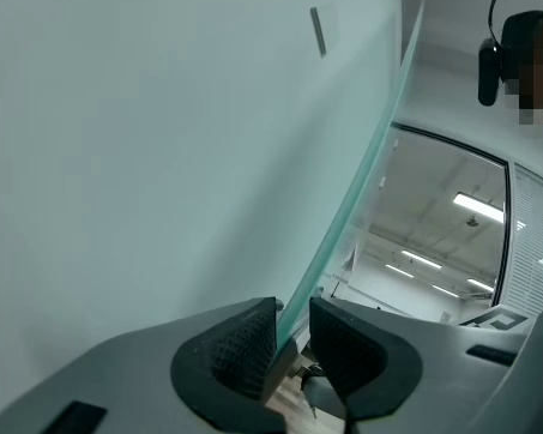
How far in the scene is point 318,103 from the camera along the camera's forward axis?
27.2 cm

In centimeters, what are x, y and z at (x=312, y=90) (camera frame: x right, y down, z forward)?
(6.1, -20.3, 24.8)

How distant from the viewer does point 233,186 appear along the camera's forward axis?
21.2 cm

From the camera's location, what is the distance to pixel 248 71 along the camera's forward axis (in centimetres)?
16.1

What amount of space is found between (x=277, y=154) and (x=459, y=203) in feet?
9.658

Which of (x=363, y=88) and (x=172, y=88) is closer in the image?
(x=172, y=88)

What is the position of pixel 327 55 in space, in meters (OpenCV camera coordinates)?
(0.090, -0.279, 0.238)

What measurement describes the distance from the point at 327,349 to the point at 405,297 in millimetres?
6931

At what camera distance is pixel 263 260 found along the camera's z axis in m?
0.319

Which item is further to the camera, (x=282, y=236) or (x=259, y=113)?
(x=282, y=236)

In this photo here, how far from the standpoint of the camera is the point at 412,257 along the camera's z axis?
4.188m

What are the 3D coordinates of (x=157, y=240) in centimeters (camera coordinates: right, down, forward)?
(-11.1, 2.3, 16.4)

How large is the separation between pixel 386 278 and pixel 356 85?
6.586 meters

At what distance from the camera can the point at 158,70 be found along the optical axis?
0.344 feet

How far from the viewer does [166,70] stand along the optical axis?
4.27 inches

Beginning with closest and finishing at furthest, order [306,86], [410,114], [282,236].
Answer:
[306,86], [282,236], [410,114]

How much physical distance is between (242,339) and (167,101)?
0.559 feet

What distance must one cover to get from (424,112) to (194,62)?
1.586 meters

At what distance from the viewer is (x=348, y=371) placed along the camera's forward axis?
0.064m

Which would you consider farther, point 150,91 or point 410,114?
point 410,114

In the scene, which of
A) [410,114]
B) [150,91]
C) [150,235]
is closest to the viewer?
[150,91]

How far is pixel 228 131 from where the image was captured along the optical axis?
0.584 ft
